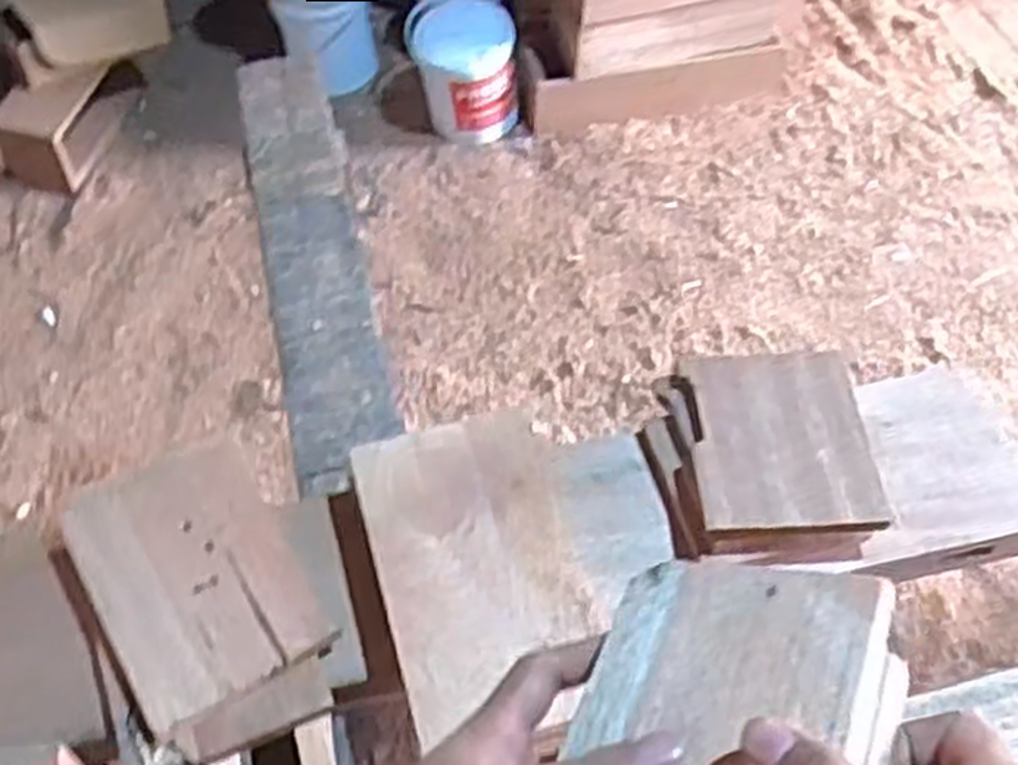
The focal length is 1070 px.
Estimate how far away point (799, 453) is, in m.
0.664
